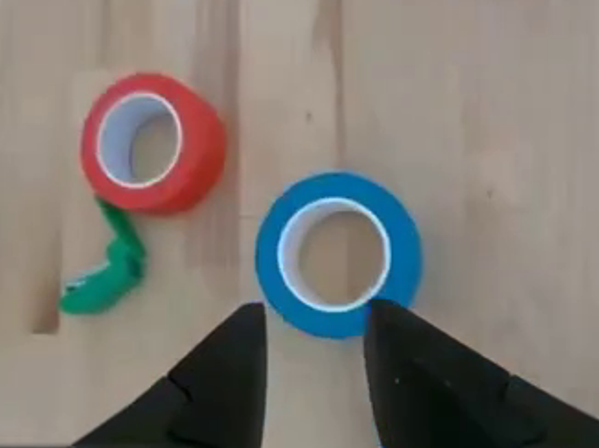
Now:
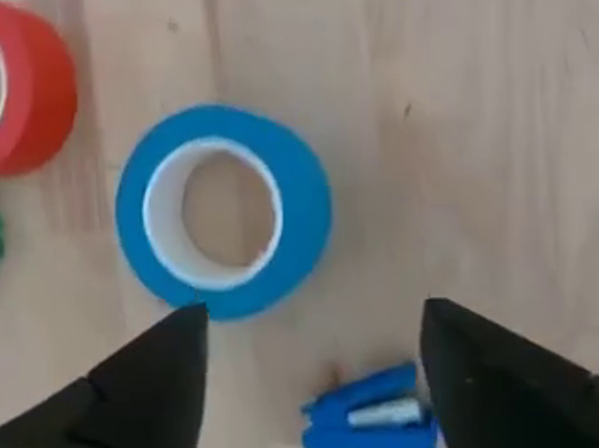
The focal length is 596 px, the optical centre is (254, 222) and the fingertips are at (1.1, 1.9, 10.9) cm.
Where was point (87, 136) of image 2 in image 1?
[230, 193]
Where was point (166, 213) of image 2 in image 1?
[295, 252]
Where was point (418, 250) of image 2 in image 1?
[492, 304]
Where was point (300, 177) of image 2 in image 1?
[403, 234]
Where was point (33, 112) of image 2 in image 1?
[197, 168]
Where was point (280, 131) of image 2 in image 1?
[391, 198]
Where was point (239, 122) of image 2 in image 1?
[362, 187]
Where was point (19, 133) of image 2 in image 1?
[182, 181]
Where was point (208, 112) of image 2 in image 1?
[338, 178]
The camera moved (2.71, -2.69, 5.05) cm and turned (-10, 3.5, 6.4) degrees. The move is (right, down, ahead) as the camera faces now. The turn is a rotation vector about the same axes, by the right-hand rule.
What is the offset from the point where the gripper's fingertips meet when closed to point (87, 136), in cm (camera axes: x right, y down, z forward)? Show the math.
Match in image 1: (230, 193)
Lens distortion: small
Without the rotation = (230, 193) rotated by (10, -3.5, -6.4) degrees = (183, 92)
Parallax in x = 183 − 87 = 96 px
Pixels from centre = 183 − 254 = -71 px
Depth = (focal length × move right − pixels from centre × move ahead) / parallax = (596 × 2.71 − (-71) × 5.05) / 96 = (1615.16 − (-358.55)) / 96 = 1973.71 / 96 = 20.6 cm
Right of the camera = (x − centre x) × depth / focal length = (87 − 254) × 20.6 / 596 = -5.8 cm
Down from the camera = (y − centre y) × depth / focal length = (136 − 222) × 20.6 / 596 = -3.0 cm
Offset = (right, down, depth) − fingertips = (-5.8, -3.0, 20.6) − (1.1, 1.9, 10.9) = (-6.9, -4.9, 9.7) cm
Between the fingers? no
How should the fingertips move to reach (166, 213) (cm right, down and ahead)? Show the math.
Match in image 1: (295, 252)
Lens distortion: small
Without the rotation = (295, 252) rotated by (10, -3.5, -6.4) degrees = (256, 145)
Parallax in x = 256 − 166 = 90 px
Pixels from centre = 256 − 254 = 2 px
Depth = (focal length × move right − pixels from centre × move ahead) / parallax = (596 × 2.71 − 2 × 5.05) / 90 = (1615.16 − 10.1) / 90 = 1605.06 / 90 = 17.8 cm
Right of the camera = (x − centre x) × depth / focal length = (166 − 254) × 17.8 / 596 = -2.6 cm
Down from the camera = (y − centre y) × depth / focal length = (213 − 222) × 17.8 / 596 = -0.3 cm
Offset = (right, down, depth) − fingertips = (-2.6, -0.3, 17.8) − (1.1, 1.9, 10.9) = (-3.7, -2.2, 6.9) cm
Between the fingers? no
